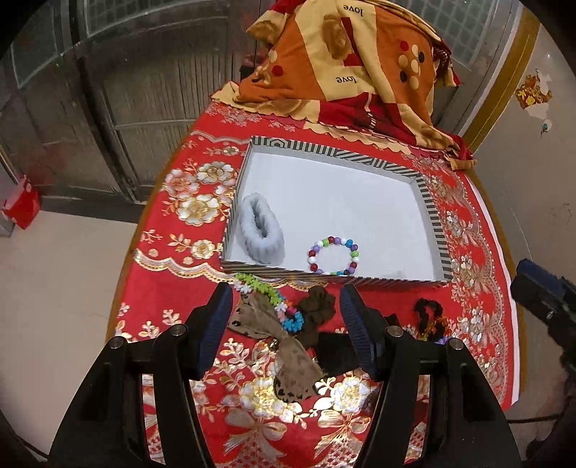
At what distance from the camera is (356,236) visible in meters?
0.313

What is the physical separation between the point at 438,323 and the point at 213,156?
1.510 feet

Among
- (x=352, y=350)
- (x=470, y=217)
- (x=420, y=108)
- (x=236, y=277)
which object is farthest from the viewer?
(x=420, y=108)

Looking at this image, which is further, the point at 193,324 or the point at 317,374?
the point at 317,374

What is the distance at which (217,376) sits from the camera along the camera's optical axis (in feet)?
0.664

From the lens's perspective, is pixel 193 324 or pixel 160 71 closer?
pixel 193 324

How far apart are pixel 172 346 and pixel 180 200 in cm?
28.2

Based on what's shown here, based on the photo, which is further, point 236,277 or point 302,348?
point 236,277

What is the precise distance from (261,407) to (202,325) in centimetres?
19.0

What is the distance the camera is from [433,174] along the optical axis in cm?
44.8

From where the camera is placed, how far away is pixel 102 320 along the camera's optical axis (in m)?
0.858

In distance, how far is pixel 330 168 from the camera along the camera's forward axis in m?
0.379

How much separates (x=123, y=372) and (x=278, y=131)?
0.458 meters

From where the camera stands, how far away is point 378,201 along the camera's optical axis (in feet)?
1.171

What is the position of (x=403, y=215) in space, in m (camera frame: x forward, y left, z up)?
(0.351, -0.207, 0.036)

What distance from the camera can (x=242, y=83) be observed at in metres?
0.459

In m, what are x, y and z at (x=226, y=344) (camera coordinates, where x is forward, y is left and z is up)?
(0.223, 0.065, -0.122)

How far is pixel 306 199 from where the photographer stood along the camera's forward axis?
1.100 feet

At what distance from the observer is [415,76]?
41.8 centimetres

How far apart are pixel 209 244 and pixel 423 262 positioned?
1.074ft

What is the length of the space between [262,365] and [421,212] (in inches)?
14.46

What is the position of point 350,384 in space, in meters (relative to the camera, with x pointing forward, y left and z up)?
(0.213, -0.078, -0.177)

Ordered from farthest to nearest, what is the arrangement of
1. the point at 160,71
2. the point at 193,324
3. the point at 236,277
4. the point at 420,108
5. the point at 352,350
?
the point at 160,71 → the point at 420,108 → the point at 236,277 → the point at 352,350 → the point at 193,324
